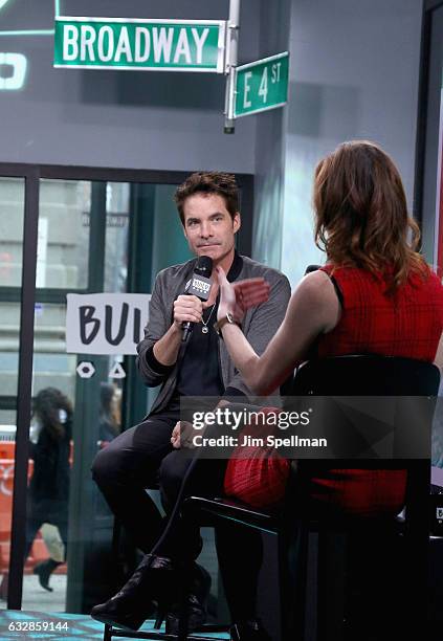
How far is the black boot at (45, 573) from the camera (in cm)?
931.5
